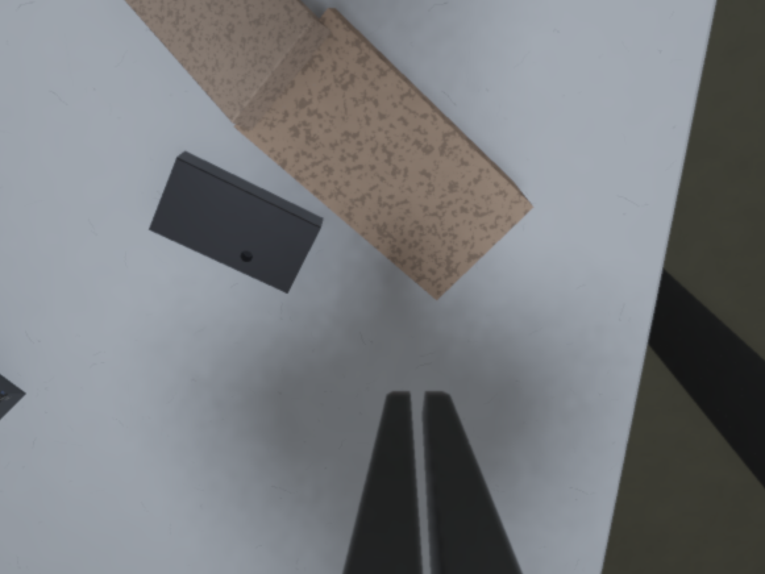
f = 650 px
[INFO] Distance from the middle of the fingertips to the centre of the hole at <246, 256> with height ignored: 7.0 centimetres
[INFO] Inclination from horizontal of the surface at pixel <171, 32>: 30 degrees
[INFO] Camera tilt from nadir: 23 degrees
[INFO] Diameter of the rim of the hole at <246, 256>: 0.5 centimetres
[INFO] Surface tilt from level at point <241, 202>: 0 degrees
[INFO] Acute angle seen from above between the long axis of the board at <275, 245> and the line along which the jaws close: 27 degrees
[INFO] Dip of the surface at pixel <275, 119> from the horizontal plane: 0 degrees
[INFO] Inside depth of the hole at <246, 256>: 0.6 centimetres
